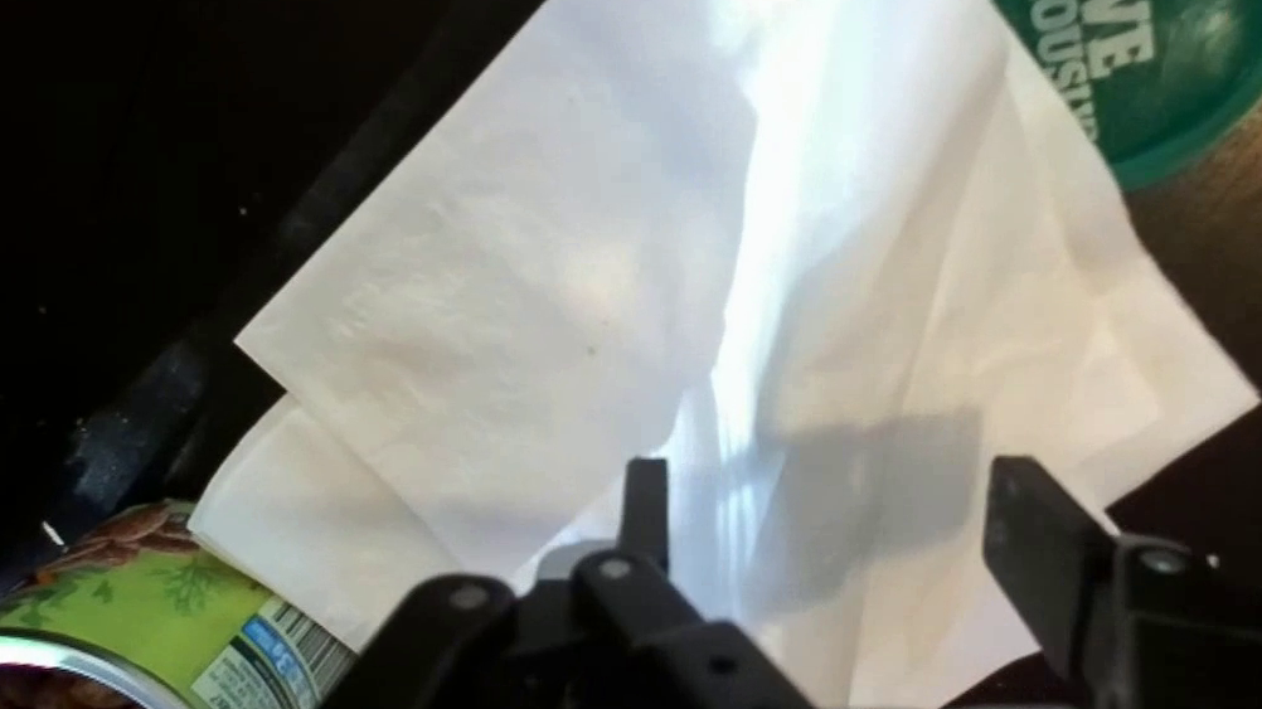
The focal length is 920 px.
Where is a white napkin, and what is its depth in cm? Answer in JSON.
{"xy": [742, 251], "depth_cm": 20.3}
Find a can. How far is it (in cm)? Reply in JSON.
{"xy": [137, 616], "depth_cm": 19.5}
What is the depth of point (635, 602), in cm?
11.5
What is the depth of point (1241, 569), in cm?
21.7
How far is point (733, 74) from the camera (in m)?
0.192
